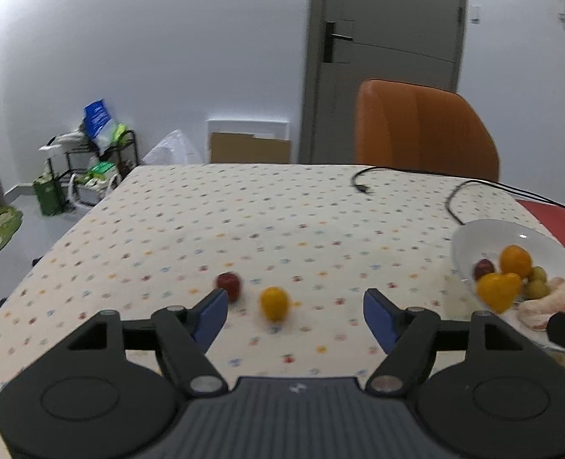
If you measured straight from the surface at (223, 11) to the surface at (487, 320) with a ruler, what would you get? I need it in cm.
174.5 cm.
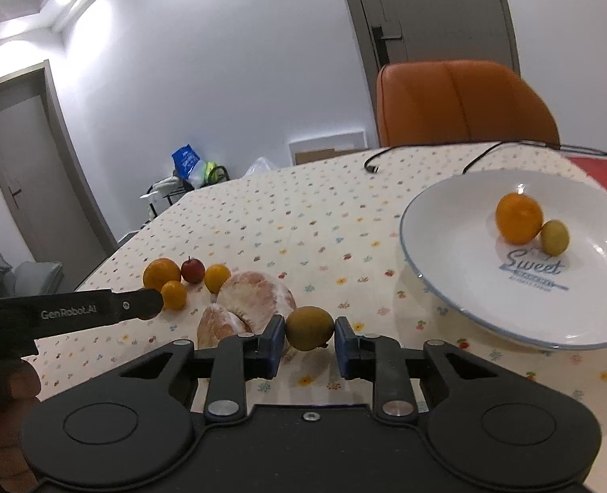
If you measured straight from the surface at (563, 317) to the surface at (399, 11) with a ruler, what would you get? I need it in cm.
165.4 cm.
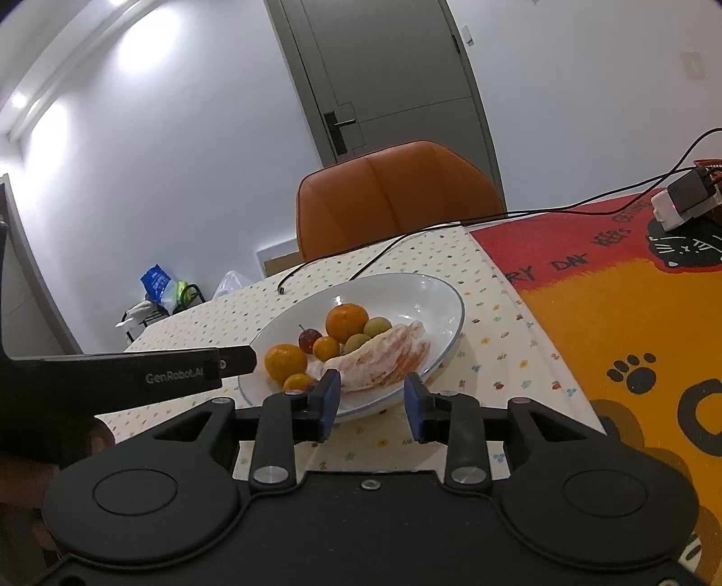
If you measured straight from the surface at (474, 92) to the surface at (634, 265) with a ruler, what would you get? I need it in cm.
156.8 cm.
